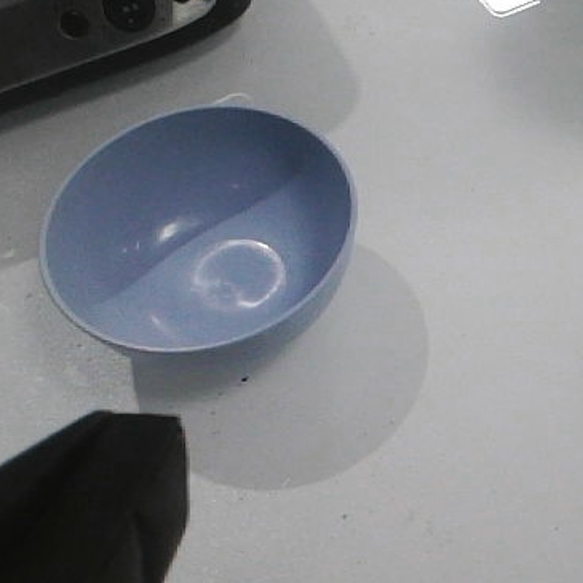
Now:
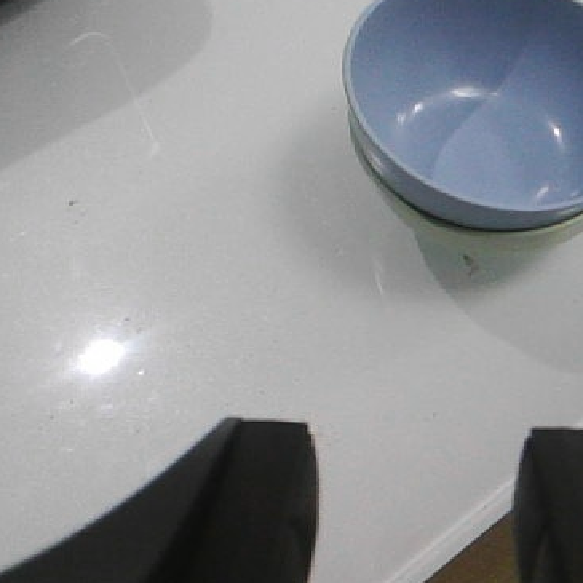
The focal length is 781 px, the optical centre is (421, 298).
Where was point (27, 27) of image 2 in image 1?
[180, 82]
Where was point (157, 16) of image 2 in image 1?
[304, 85]
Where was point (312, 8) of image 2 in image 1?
[456, 92]
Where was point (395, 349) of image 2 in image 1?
[514, 448]
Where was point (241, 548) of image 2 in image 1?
on the gripper
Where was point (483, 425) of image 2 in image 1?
out of view
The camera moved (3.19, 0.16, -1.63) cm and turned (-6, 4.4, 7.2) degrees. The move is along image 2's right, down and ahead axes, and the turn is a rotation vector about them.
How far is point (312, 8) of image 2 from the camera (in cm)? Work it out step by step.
Same point in image 1: (456, 92)
Lens distortion: small
With the camera's turn undone = (456, 92) rotated by (6, -4.4, -7.2) degrees = (364, 3)
Shift in x = 364 - 312 = 52 px
Pixels from centre = 364 - 421 = -57 px
Depth = (focal length * move right - pixels from centre * move ahead) / shift = (781 * 3.19 - (-57) * (-1.63)) / 52 = (2491.39 - 92.91) / 52 = 2398.48 / 52 = 46.1 cm
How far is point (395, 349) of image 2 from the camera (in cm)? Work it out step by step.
Same point in image 1: (514, 448)
Lens distortion: small
With the camera's turn undone = (514, 448) rotated by (6, -4.4, -7.2) degrees = (465, 355)
Shift in x = 465 - 395 = 70 px
Pixels from centre = 465 - 421 = 44 px
Depth = (focal length * move right - pixels from centre * move ahead) / shift = (781 * 3.19 - 44 * (-1.63)) / 70 = (2491.39 - (-71.72)) / 70 = 2563.11 / 70 = 36.6 cm
